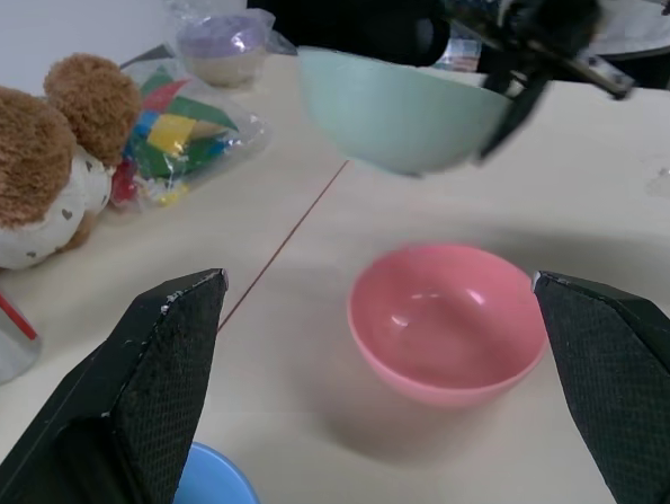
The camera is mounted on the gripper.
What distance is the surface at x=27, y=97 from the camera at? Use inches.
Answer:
roughly 12.1in
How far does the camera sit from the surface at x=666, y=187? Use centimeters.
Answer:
roughly 44.6cm
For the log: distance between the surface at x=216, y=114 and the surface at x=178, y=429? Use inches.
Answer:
roughly 18.9in
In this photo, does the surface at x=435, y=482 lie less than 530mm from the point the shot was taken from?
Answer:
yes
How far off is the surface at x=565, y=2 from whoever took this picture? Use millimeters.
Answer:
roughly 238mm
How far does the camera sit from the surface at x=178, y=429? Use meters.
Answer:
roughly 0.073m
